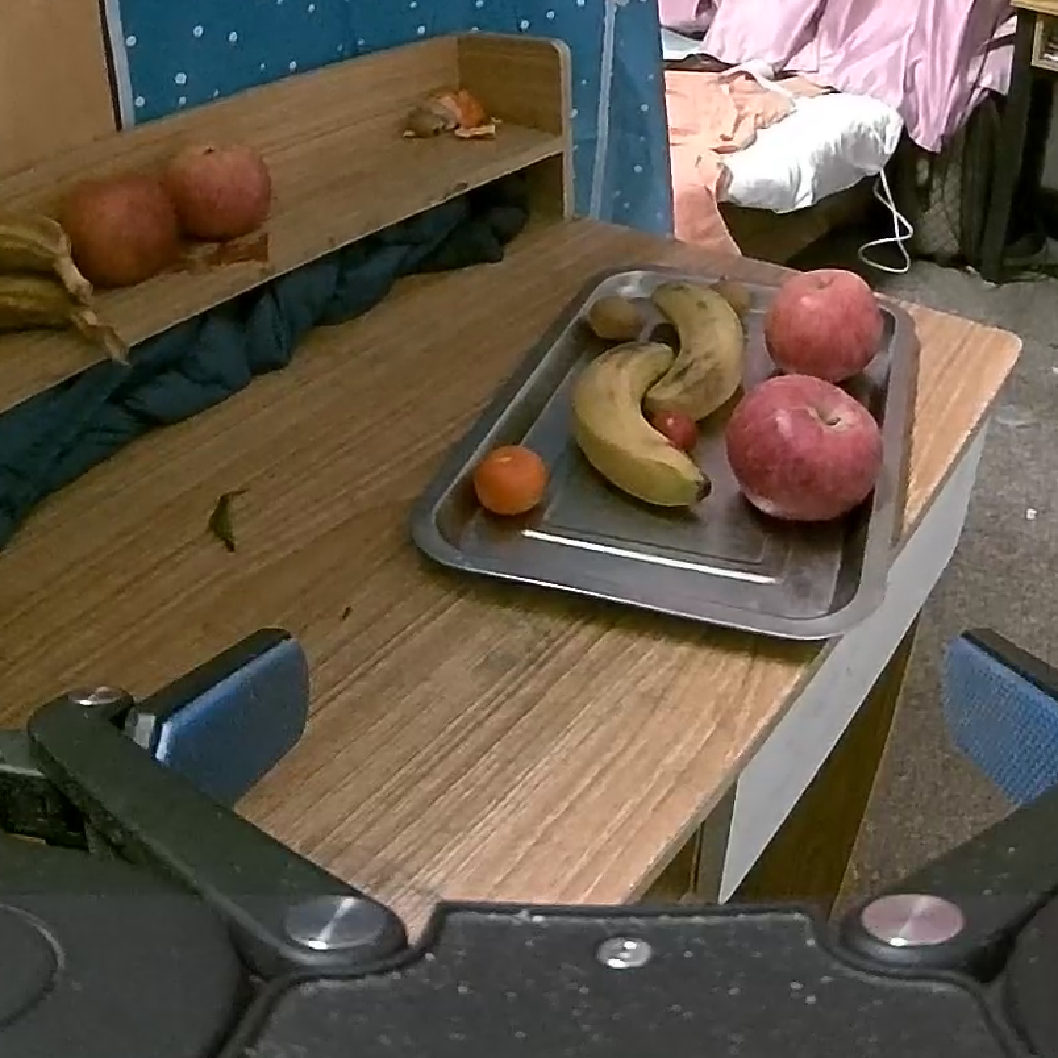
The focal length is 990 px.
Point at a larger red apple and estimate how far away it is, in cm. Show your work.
Position in the image: (800, 441)
Opposite edges: (727, 448), (882, 448)
Apparent size = 882 - 727 = 155 px
Real size ≈ 6.8 cm
Distance from the camera = focal length × real size / apparent size = 990 × 6.8 / 155 = 43.4 cm
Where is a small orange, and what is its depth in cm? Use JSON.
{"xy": [508, 478], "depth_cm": 43.4}
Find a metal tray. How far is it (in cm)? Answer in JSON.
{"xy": [728, 566], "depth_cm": 41.7}
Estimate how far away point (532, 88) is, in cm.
71.0
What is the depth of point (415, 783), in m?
0.32
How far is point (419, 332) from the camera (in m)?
0.59
